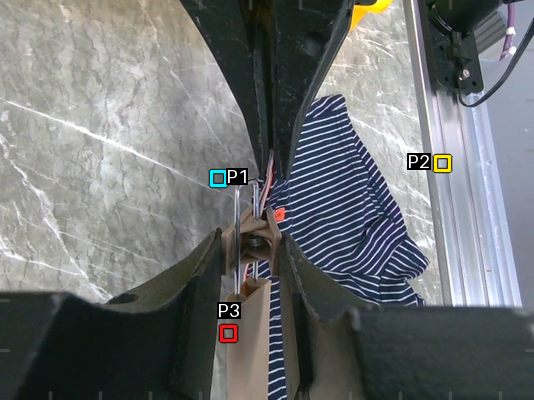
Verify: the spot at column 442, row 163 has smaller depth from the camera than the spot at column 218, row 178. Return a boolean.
False
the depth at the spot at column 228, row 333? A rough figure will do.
15 centimeters.
